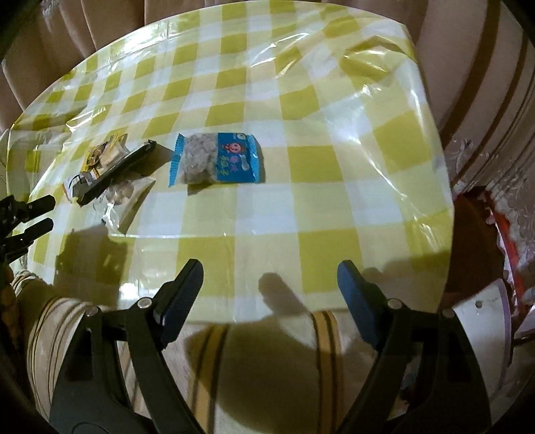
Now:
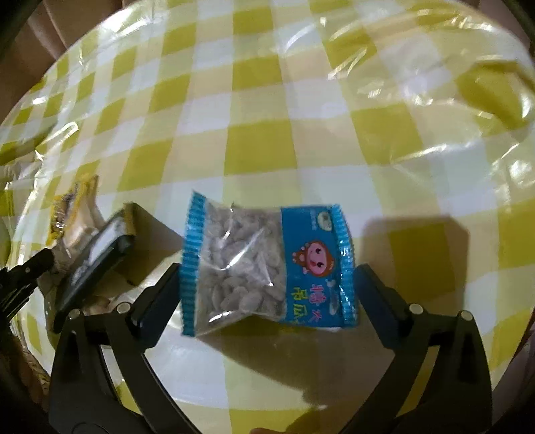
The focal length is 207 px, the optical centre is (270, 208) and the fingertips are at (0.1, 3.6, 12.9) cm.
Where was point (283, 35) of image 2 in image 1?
[251, 54]
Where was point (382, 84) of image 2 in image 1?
[301, 77]
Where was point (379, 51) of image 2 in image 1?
[301, 58]
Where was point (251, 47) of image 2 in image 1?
[231, 62]
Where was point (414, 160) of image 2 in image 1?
[313, 115]
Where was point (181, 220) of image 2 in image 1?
[173, 144]
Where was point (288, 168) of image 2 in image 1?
[238, 122]
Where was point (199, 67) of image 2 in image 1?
[197, 74]
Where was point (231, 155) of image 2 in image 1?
[209, 118]
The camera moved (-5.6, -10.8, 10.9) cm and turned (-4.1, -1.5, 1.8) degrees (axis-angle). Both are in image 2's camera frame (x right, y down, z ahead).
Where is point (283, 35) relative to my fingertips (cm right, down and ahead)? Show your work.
Match in image 1: (251, 54)
Lens distortion: too large to triangulate
Depth ≈ 19.5 cm
Right of the camera ≈ 1.7 cm
Down from the camera ≈ -22.2 cm
Offset = (right, down, depth) - fingertips = (1.7, -22.2, 19.5) - (0.1, 3.6, 12.9) = (1.6, -25.8, 6.6) cm
Would closing now pinch that exact spot? no
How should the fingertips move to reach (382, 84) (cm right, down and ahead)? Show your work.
Match in image 1: (301, 77)
Lens distortion: too large to triangulate
Depth ≈ 14.5 cm
Right of the camera ≈ 10.4 cm
Down from the camera ≈ -11.5 cm
Offset = (right, down, depth) - fingertips = (10.4, -11.5, 14.5) - (0.1, 3.6, 12.9) = (10.3, -15.1, 1.6) cm
Would closing now pinch that exact spot? no
